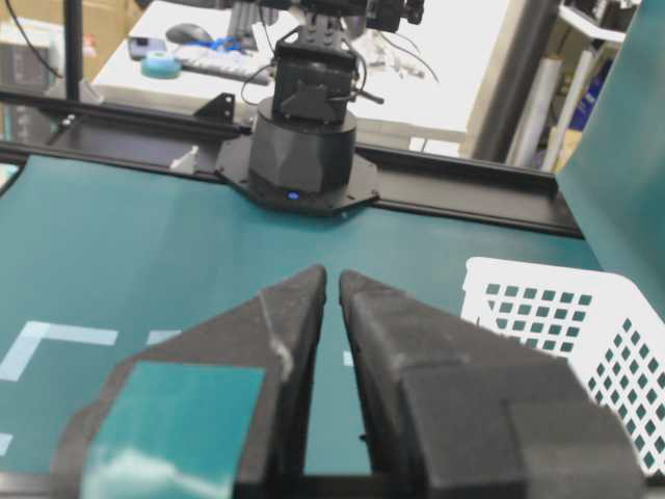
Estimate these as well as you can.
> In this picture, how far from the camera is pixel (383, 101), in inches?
about 51.7 in
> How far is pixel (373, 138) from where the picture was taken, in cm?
about 127.5 cm
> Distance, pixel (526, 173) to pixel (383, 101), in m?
about 0.426 m
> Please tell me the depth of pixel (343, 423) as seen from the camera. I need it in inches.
about 20.5 in
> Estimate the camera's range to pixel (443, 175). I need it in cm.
about 95.3 cm
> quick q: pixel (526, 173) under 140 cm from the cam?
yes
